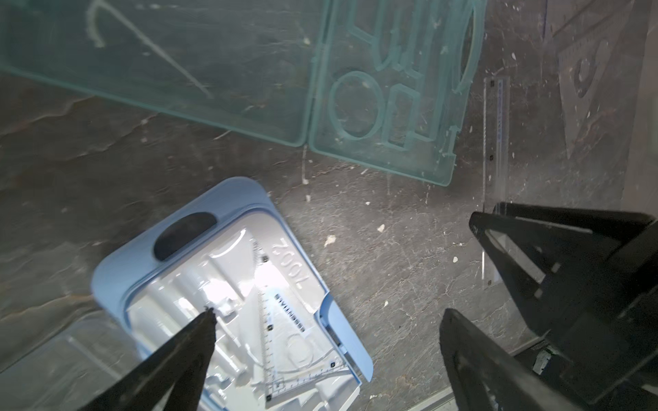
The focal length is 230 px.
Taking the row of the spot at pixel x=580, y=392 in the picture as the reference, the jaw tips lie above it.
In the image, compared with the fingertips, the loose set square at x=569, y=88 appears higher.
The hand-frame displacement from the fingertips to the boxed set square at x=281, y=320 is 32 mm to the left, 54 mm down and 43 mm forward.
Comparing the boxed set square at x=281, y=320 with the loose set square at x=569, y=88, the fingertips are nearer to the boxed set square.
